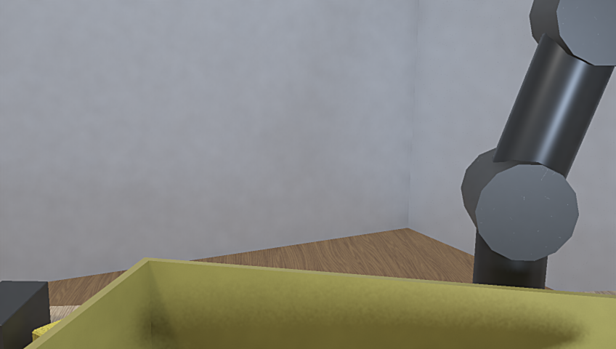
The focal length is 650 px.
Q1. Figure out whether point column 460, row 329 or point column 500, row 231 is nearer the camera.
A1. Point column 460, row 329 is closer.

Q2. For this image, determine the depth of point column 229, row 317. Use cm.
A2. Estimated at 58.0 centimetres.

Q3. Find the distance between point column 160, row 334 and the camera. Use cm.
A3. It's 59.6 centimetres away.

Q4. Report the point-to-point distance between point column 160, row 334 and point column 229, row 317. Use cm.
A4. They're about 7.0 centimetres apart.

Q5. How far do you reckon point column 223, row 304 is from point column 460, row 329 in cm?
A5. Roughly 20.6 centimetres in a straight line.

Q6. Depth of point column 223, row 304 from the viewer in cm?
A6. The depth is 57.9 centimetres.

